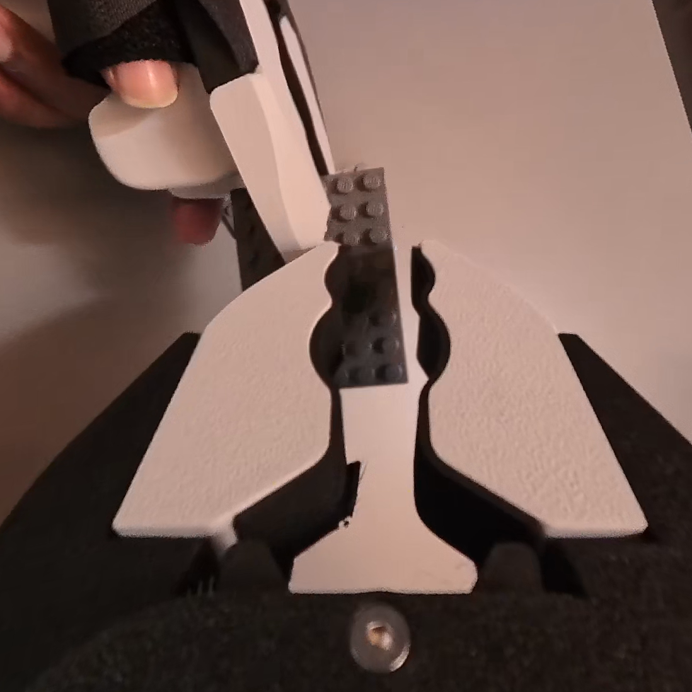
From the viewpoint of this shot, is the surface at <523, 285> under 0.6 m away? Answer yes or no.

yes

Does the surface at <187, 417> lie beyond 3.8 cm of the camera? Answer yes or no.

yes

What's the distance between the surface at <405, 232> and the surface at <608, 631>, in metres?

0.22

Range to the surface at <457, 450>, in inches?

3

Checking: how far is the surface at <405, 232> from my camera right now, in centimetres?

26

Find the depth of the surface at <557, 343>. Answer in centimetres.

9

